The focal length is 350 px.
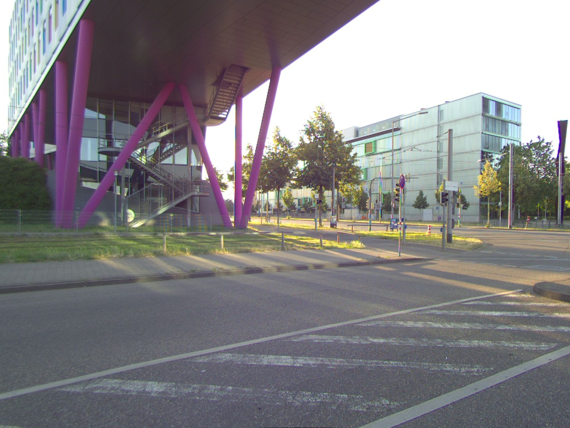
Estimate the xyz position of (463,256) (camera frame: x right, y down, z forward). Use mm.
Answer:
(7295, 1664, 13986)

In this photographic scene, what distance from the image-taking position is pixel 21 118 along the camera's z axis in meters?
44.6

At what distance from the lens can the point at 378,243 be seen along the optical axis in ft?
62.2

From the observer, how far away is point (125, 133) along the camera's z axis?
95.7 feet

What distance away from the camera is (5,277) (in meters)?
7.99

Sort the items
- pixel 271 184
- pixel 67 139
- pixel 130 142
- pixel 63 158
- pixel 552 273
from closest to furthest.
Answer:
pixel 552 273
pixel 67 139
pixel 63 158
pixel 130 142
pixel 271 184

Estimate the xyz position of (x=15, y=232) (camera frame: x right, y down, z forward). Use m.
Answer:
(-14.34, 0.96, 19.35)

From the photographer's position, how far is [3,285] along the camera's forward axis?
7.36 m

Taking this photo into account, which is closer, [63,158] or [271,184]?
[63,158]

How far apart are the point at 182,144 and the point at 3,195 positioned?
15.5 m

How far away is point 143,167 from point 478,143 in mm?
67301

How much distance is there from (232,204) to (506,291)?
27827 millimetres

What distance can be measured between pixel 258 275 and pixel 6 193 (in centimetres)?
2952

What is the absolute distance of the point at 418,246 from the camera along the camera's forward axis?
17.8 m

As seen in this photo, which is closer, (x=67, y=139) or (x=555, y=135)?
(x=67, y=139)

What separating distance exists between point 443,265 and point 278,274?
5682 millimetres

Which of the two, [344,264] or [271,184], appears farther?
[271,184]

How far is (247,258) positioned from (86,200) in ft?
68.8

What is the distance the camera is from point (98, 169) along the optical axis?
3416 cm

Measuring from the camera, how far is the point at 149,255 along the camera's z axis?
11833 millimetres

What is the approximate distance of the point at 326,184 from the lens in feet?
125

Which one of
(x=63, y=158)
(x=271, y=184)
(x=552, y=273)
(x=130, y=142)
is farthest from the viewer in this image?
(x=271, y=184)

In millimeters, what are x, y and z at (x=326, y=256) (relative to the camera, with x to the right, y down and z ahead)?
(1515, 1464, 12608)
